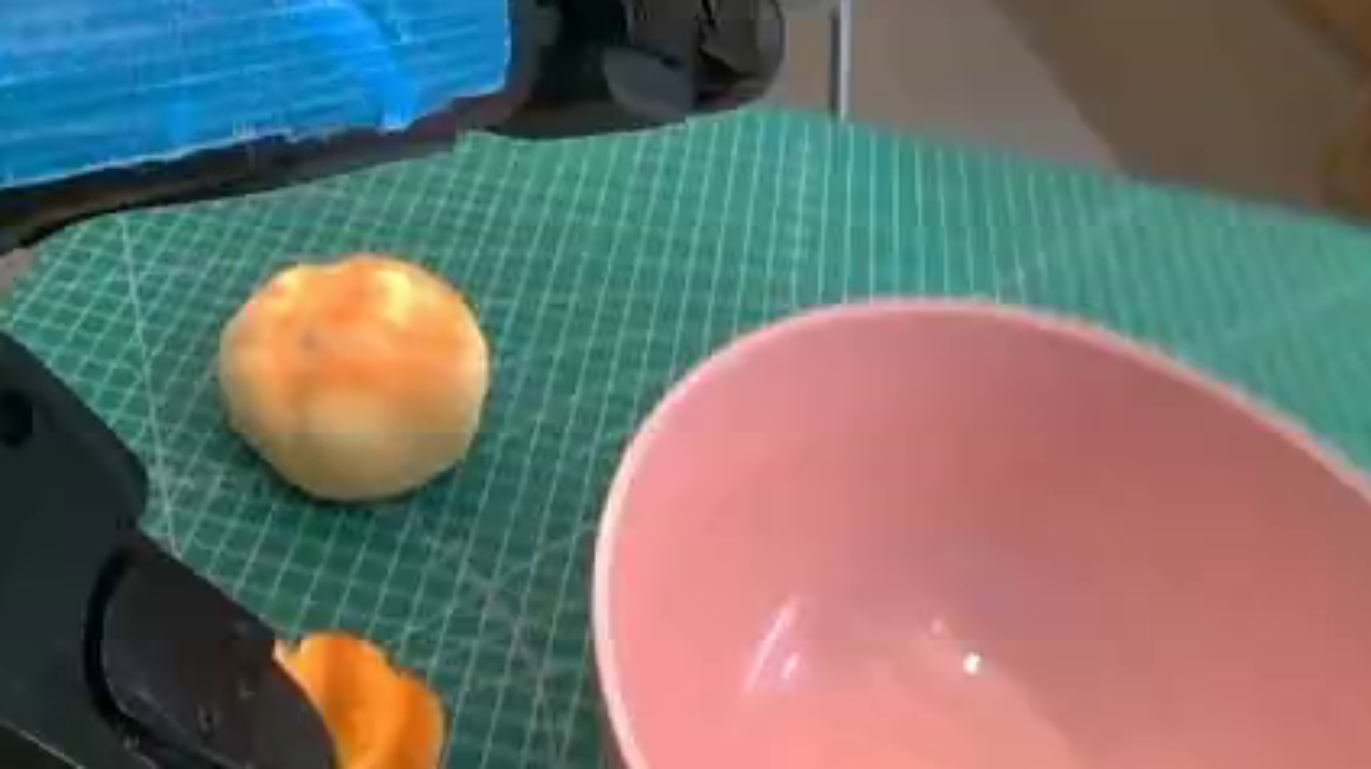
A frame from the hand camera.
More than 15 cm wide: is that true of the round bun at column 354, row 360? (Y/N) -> N
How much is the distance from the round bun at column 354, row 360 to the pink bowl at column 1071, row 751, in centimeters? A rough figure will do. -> 22 cm
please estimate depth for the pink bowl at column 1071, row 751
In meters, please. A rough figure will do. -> 0.33 m
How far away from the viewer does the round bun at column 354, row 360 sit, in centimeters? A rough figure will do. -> 35 cm
